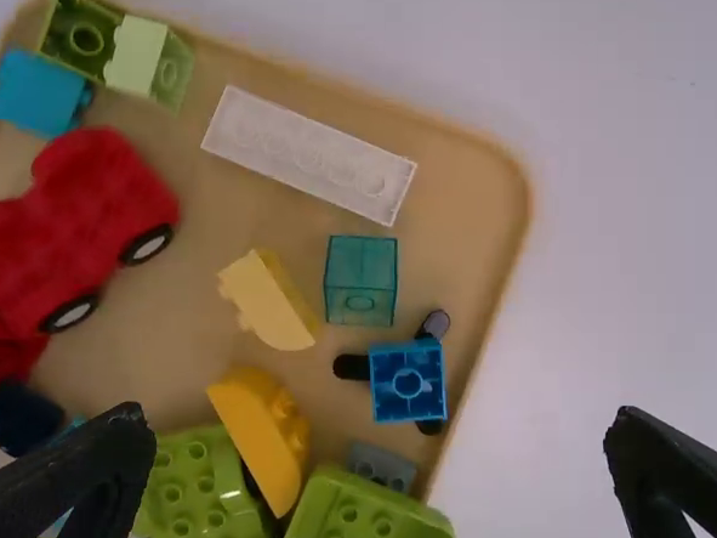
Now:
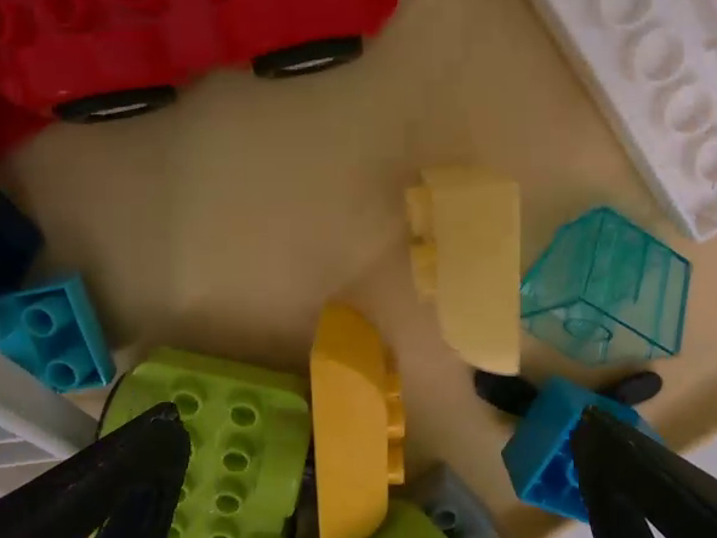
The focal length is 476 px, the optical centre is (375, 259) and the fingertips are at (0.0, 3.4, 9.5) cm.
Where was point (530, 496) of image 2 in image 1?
[379, 416]
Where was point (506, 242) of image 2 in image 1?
[267, 283]
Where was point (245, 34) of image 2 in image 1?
[109, 250]
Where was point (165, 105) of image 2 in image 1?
[97, 305]
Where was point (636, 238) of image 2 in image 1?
[356, 242]
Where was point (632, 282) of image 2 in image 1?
[361, 264]
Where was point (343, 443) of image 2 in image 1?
[251, 435]
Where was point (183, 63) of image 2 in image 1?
[88, 277]
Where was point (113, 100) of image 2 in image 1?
[65, 310]
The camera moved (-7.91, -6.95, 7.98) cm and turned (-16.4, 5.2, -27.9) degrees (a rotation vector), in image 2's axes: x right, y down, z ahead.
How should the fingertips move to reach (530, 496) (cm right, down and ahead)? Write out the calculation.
Match in image 1: (379, 416)
Lens distortion: small
With the camera's turn undone = (379, 416) rotated by (16.4, -5.2, 27.9) degrees = (299, 254)
Parallax in y = 254 - 496 = -242 px
Pixels from centre = 254 - 259 = -5 px
Depth = (focal length * move down - pixels from centre * move ahead) / parallax = (476 * (-6.95) - (-5) * 7.98) / (-242) = (-3308.2 - (-39.9)) / (-242) = -3268.3 / (-242) = 13.5 cm
Right of the camera = (x - centre x) * depth / focal length = (530 - 375) * 13.5 / 476 = 4.4 cm
Down from the camera = (y - centre y) * depth / focal length = (496 - 259) * 13.5 / 476 = 6.7 cm
Offset = (right, down, depth) - fingertips = (4.4, 6.7, 13.5) - (0.0, 3.4, 9.5) = (4.4, 3.3, 4.0) cm
Would the fingertips close on that exact spot? no
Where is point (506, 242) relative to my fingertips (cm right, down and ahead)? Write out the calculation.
Match in image 1: (267, 283)
Lens distortion: small
With the camera's turn undone = (267, 283) rotated by (16.4, -5.2, 27.9) degrees = (252, 80)
Parallax in x = 252 - 506 = -254 px
Pixels from centre = 252 - 375 = -123 px
Depth = (focal length * move right - pixels from centre * move ahead) / parallax = (476 * (-7.91) - (-123) * 7.98) / (-254) = (-3765.16 - (-981.54)) / (-254) = -2783.62 / (-254) = 11.0 cm
Right of the camera = (x - centre x) * depth / focal length = (506 - 375) * 11.0 / 476 = 3.0 cm
Down from the camera = (y - centre y) * depth / focal length = (242 - 259) * 11.0 / 476 = -0.4 cm
Offset = (right, down, depth) - fingertips = (3.0, -0.4, 11.0) - (0.0, 3.4, 9.5) = (3.0, -3.8, 1.5) cm
Would the fingertips close on that exact spot? no
